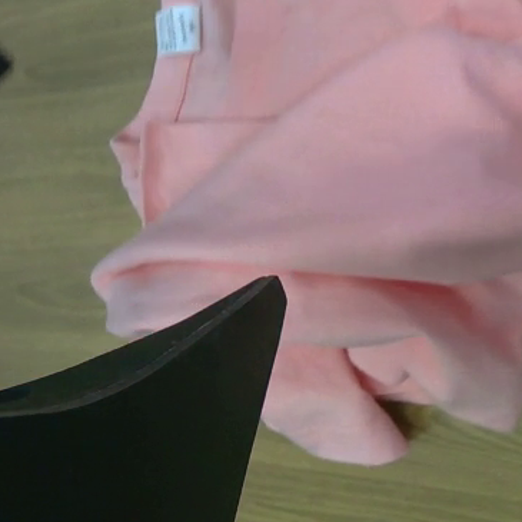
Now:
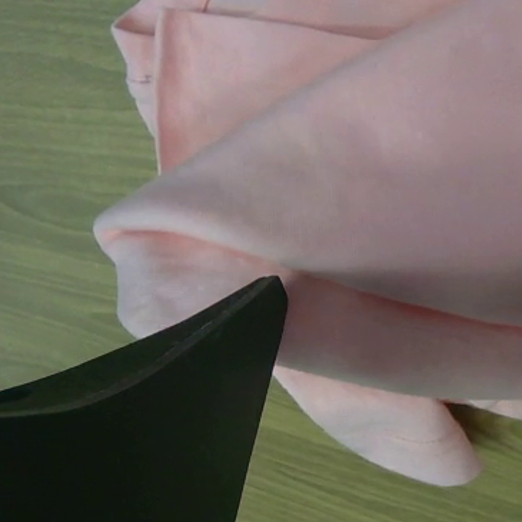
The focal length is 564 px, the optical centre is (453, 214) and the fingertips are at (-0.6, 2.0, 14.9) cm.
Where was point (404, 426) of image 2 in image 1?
[338, 413]
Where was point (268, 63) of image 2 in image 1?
[219, 150]
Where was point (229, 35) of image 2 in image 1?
[192, 135]
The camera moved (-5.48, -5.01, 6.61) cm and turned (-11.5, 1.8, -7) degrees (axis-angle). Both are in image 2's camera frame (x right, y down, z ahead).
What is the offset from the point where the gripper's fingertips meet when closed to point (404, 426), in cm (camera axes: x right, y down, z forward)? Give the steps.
Same point in image 1: (338, 413)
Lens distortion: small
With the camera's turn undone = (338, 413) rotated by (11.5, -1.8, 7) degrees = (309, 278)
Disparity in y = 278 - 426 = -148 px
Pixels from centre = 278 - 214 = 64 px
Depth = (focal length × move down - pixels from centre × move ahead) / disparity = (564 × (-5.01) - 64 × 6.61) / (-148) = (-2825.64 - 423.04) / (-148) = -3248.68 / (-148) = 22.0 cm
Right of the camera = (x - centre x) × depth / focal length = (404 - 453) × 22.0 / 564 = -1.9 cm
Down from the camera = (y - centre y) × depth / focal length = (426 - 214) × 22.0 / 564 = 8.3 cm
Offset = (right, down, depth) - fingertips = (-1.9, 8.3, 22.0) - (-0.6, 2.0, 14.9) = (-1.3, 6.3, 7.1) cm
Is that point where the fingertips would close? no
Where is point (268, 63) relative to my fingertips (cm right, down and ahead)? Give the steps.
Same point in image 1: (219, 150)
Lens distortion: small
With the camera's turn undone = (219, 150) rotated by (11.5, -1.8, 7) degrees = (203, -2)
Disparity in x = 203 - 268 = -65 px
Pixels from centre = 203 - 453 = -250 px
Depth = (focal length × move right - pixels from centre × move ahead) / disparity = (564 × (-5.48) - (-250) × 6.61) / (-65) = (-3090.72 - (-1652.5)) / (-65) = -1438.22 / (-65) = 22.1 cm
Right of the camera = (x - centre x) × depth / focal length = (268 - 453) × 22.1 / 564 = -7.2 cm
Down from the camera = (y - centre y) × depth / focal length = (63 - 214) × 22.1 / 564 = -5.9 cm
Offset = (right, down, depth) - fingertips = (-7.2, -5.9, 22.1) - (-0.6, 2.0, 14.9) = (-6.6, -7.9, 7.2) cm
Is that point where the fingertips would close? no
